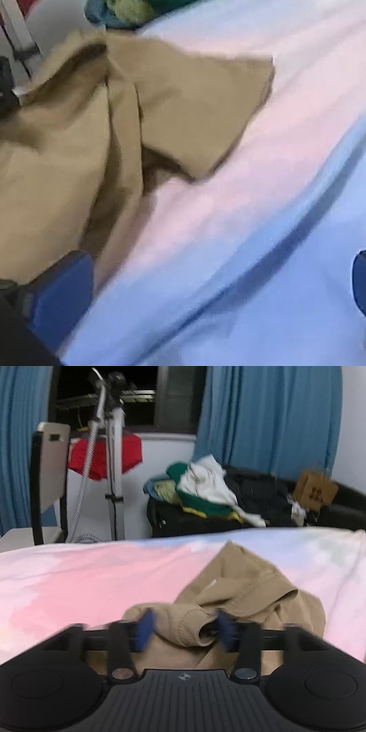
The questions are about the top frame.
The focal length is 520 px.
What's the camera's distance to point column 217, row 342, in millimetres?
about 206mm
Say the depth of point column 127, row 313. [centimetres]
about 23.5cm
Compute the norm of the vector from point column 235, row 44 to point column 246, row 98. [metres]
about 0.138m
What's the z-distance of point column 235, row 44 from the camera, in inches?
about 18.4in
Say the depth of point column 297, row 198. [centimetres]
about 25.4cm
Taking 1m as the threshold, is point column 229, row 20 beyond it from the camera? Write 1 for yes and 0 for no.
0
